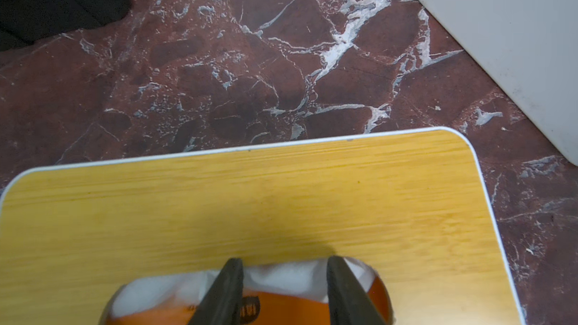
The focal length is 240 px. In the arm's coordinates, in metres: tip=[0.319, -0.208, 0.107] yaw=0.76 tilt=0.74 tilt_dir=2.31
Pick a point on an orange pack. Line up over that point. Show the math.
Orange pack: pixel (276, 321)
Going straight down, the gripper lands at: (284, 266)
Gap right in the picture ≈ -0.003 m
Gap up in the picture ≈ -0.021 m
Picture right, in the arm's axes = (cos(yaw), sin(yaw)) = (cos(0.76), sin(0.76)) = (0.725, 0.689)
Picture up, in the arm's axes = (-sin(yaw), cos(yaw)) = (-0.689, 0.725)
Move = gap right × picture right + gap up × picture up = -0.003 × (0.725, 0.689) + (-0.021) × (-0.689, 0.725) = (0.012, -0.017) m
Target = tip + move = (0.319, -0.208) + (0.012, -0.017) = (0.331, -0.225) m
Length of the move = √(0.012² + (-0.017)²) = 0.021 m
Lined up before moving (within 0.02 m)? 0.021 ≥ 0.02, so no
